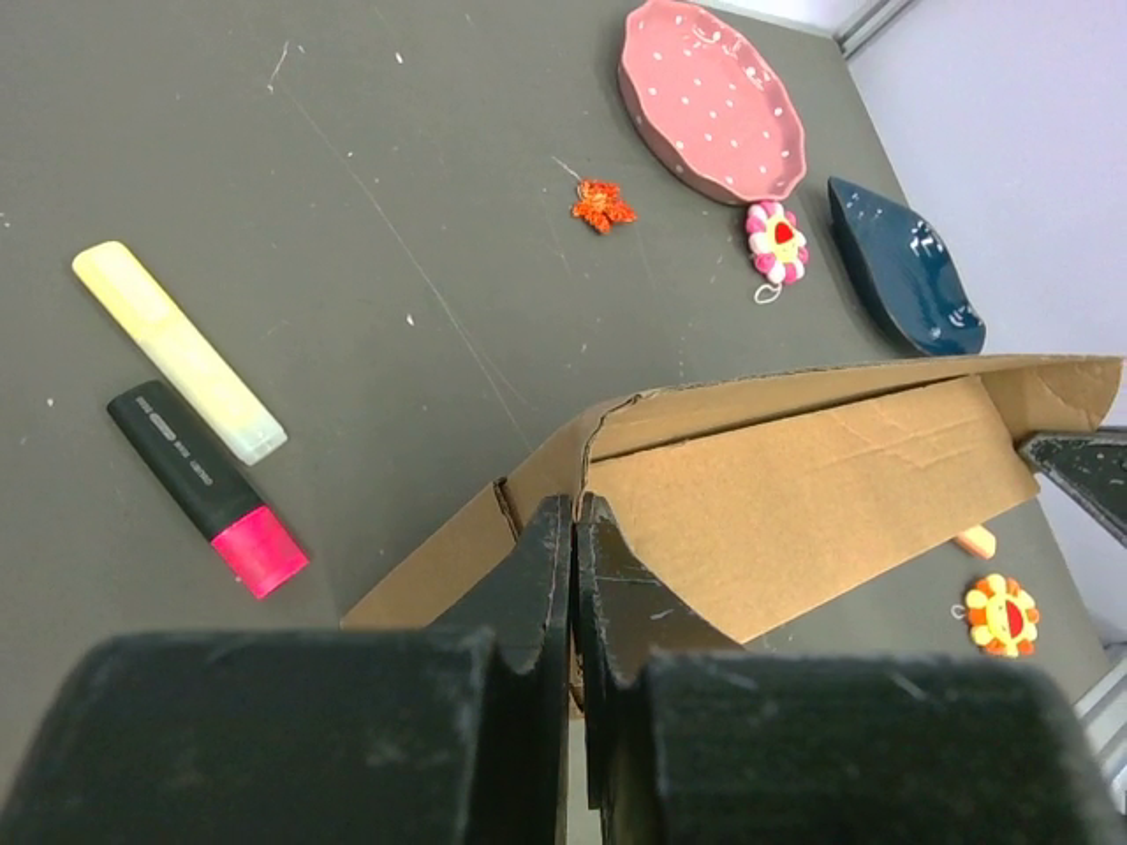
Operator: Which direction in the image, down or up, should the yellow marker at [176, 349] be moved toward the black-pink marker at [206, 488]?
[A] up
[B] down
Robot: B
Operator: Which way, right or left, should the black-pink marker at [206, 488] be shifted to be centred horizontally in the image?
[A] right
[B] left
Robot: A
